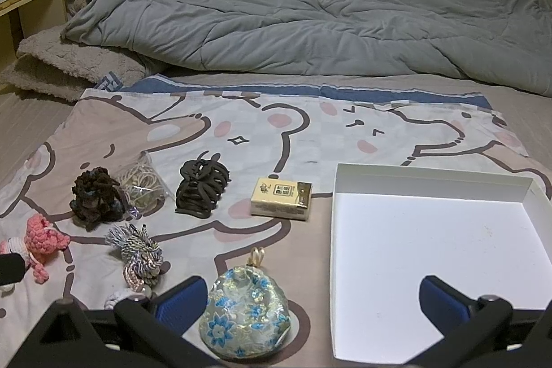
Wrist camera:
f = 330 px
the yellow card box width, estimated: 2.0 inches
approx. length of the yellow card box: 3.0 inches
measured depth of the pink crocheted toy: 12.7 inches
